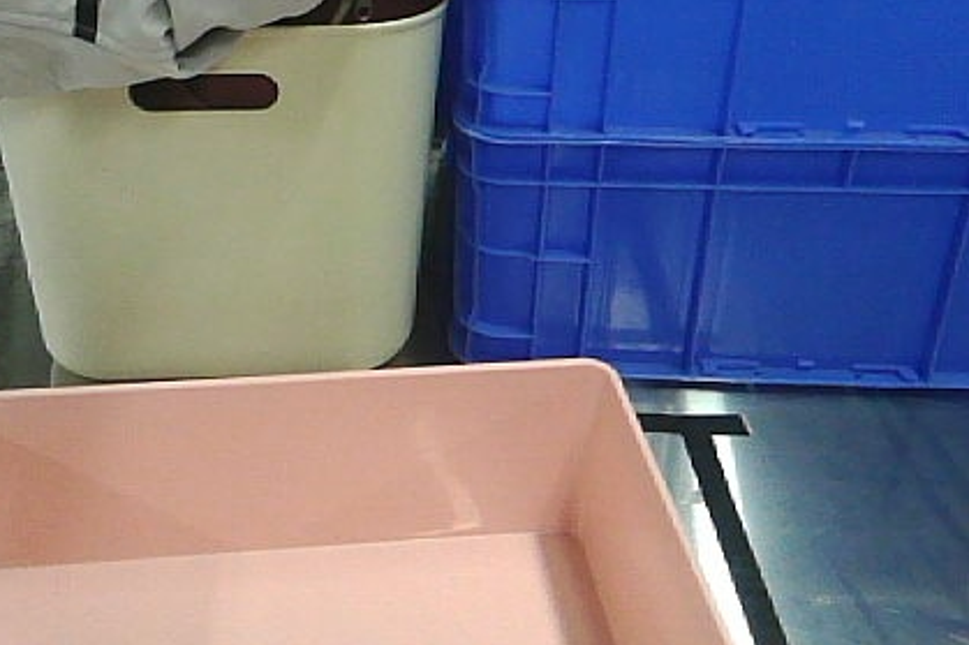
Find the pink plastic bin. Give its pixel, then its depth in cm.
(507, 532), 57.4 cm
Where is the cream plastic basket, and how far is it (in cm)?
(260, 206), 62.6 cm
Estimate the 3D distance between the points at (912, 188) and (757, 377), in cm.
14.5
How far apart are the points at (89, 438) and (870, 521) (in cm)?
40.0
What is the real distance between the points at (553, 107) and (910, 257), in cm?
23.0
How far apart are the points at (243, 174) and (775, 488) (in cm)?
33.3
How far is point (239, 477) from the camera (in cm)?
54.9
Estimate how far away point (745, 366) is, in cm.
68.3
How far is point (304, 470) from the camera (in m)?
0.55
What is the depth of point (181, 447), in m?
0.54
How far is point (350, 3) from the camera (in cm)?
58.3
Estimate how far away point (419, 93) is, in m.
0.61
